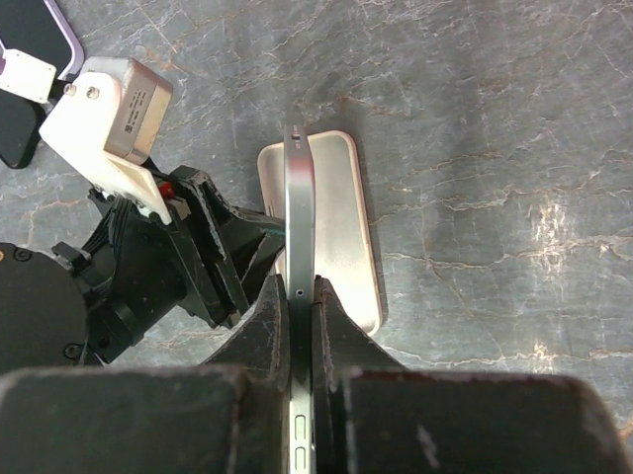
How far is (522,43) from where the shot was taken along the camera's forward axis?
25.8 centimetres

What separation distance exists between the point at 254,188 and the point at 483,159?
6.72 inches

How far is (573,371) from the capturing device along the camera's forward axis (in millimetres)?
273

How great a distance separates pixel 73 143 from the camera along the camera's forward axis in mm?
178

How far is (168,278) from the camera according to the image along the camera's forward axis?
224mm

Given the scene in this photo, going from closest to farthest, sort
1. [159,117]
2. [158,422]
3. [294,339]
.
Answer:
[158,422]
[294,339]
[159,117]

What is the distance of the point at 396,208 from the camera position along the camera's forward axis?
30.1 centimetres

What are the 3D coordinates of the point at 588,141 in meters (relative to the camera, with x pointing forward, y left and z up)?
(0.252, -0.160, 0.056)

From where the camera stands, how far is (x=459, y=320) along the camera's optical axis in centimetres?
29.6

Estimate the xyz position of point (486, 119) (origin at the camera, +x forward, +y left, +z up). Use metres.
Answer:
(0.271, -0.107, 0.074)

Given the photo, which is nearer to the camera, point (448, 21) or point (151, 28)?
point (448, 21)

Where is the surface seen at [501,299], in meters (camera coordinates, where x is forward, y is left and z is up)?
(0.284, -0.123, -0.042)

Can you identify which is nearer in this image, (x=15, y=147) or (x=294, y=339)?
(x=294, y=339)

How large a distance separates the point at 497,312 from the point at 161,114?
0.238 meters

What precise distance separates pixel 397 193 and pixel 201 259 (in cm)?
14.3

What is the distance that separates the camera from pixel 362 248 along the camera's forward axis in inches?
12.39

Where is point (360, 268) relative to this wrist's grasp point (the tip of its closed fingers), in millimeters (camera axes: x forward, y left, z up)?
(168, -37, -5)

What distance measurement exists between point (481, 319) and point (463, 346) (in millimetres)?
23

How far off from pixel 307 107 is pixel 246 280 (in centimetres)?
13.7

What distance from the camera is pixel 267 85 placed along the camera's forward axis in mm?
325

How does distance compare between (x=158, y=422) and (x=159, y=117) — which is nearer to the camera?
(x=158, y=422)

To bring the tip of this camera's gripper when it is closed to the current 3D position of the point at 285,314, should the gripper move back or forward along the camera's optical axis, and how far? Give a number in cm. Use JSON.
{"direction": "back", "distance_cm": 4.3}

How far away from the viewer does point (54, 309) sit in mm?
134

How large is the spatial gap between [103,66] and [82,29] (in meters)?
0.270

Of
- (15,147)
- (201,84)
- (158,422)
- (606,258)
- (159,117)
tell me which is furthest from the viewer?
(15,147)

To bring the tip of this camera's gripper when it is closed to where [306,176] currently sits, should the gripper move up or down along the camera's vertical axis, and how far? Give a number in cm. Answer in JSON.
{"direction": "up", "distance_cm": 3.3}

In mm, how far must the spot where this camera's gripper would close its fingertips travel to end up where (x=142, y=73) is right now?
116
